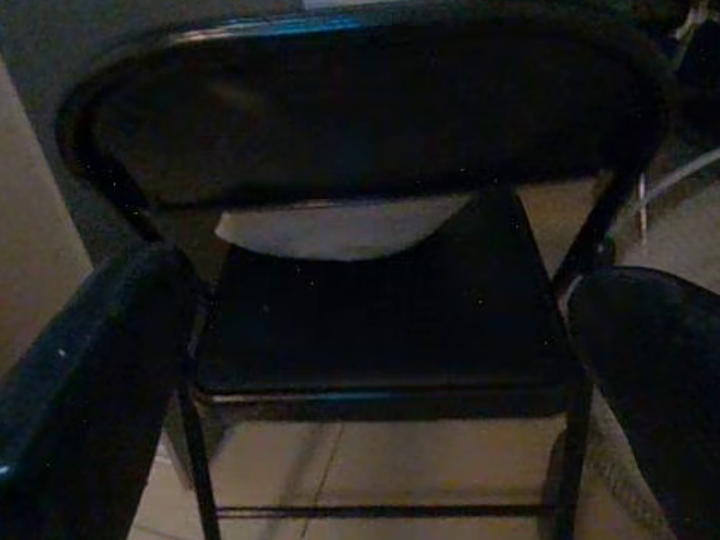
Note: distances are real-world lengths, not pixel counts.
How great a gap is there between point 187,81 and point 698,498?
0.367 meters

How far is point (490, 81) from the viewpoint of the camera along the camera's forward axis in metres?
0.383

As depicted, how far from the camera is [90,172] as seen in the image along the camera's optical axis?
0.445 meters

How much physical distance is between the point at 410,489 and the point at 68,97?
2.339 feet

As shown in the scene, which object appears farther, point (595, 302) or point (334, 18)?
point (334, 18)

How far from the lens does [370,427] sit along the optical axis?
0.969 meters

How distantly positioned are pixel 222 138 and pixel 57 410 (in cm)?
39.5

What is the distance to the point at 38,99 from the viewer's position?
0.522 meters

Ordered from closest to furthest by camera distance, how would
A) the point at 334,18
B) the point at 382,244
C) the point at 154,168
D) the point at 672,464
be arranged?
1. the point at 672,464
2. the point at 334,18
3. the point at 154,168
4. the point at 382,244

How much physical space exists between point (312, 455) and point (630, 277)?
0.899 m

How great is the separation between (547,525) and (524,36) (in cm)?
69.1

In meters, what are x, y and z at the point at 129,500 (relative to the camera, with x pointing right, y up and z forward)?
(-0.029, -0.029, 0.076)

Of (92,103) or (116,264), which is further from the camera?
(92,103)

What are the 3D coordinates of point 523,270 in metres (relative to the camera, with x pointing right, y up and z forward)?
(0.174, 0.001, 0.654)

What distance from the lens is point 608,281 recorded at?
0.318 ft

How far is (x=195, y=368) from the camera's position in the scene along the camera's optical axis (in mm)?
619

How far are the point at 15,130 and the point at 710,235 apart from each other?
65.2 cm

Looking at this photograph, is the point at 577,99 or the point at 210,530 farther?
the point at 210,530

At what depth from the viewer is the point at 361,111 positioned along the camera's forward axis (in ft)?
1.342

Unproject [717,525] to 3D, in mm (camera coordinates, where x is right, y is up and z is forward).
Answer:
(41, -29, 72)

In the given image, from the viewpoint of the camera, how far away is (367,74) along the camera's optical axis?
0.373m

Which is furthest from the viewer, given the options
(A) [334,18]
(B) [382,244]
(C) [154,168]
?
(B) [382,244]

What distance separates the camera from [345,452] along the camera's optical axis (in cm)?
94.3
